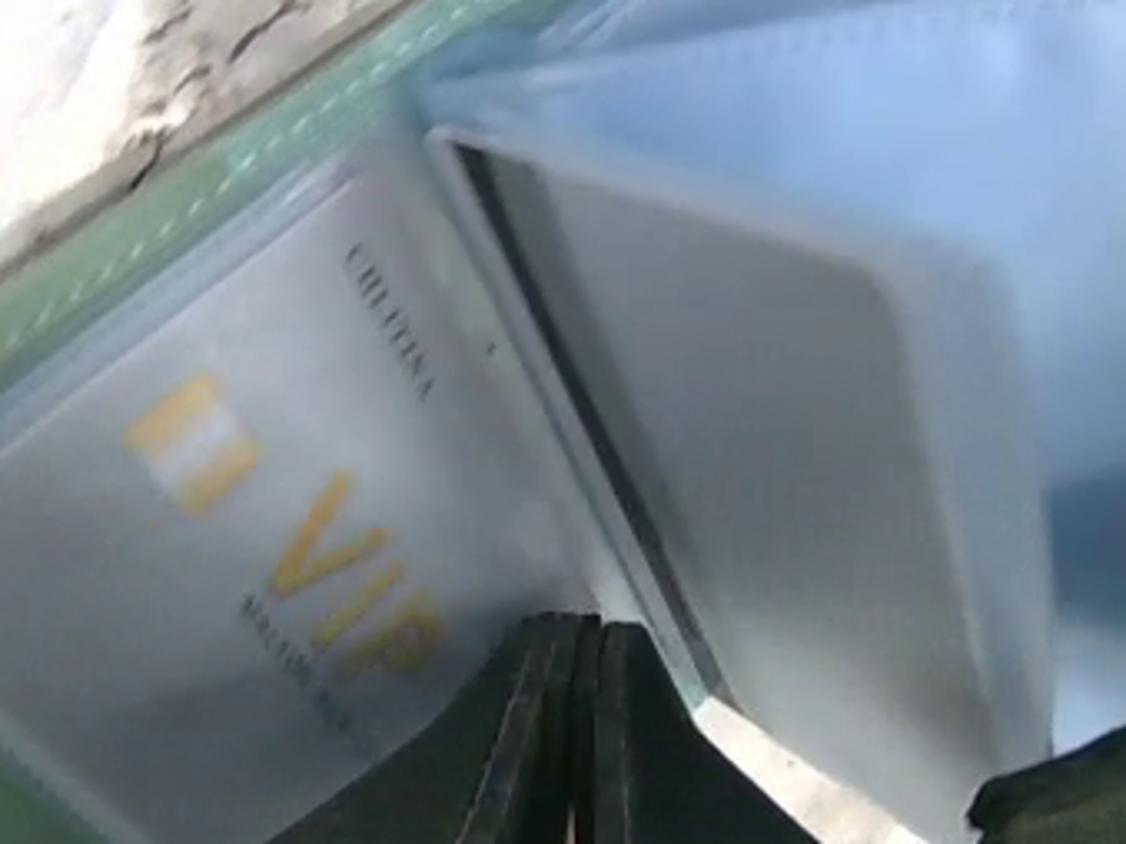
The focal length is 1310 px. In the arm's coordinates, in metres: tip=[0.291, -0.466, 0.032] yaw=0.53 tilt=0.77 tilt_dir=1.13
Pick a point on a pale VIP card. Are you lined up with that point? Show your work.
Pale VIP card: at (224, 549)
Going straight down, the gripper lands at: (555, 632)
Gap right in the image ~ -0.036 m
Gap up in the image ~ 0.022 m
Image right, in the arm's axes = (cos(yaw), sin(yaw)) = (cos(0.53), sin(0.53)) = (0.863, 0.506)
Image up, in the arm's axes = (-sin(yaw), cos(yaw)) = (-0.506, 0.863)
Move = gap right * image right + gap up * image up = -0.036 * (0.863, 0.506) + 0.022 * (-0.506, 0.863) = (-0.042, 0.001) m
Goal = tip + move = (0.291, -0.466) + (-0.042, 0.001) = (0.249, -0.465) m
Distance to move = sqrt((-0.042)**2 + 0.001**2) = 0.042 m
Lined up (within 0.02 m)? 0.042 >= 0.02, so no
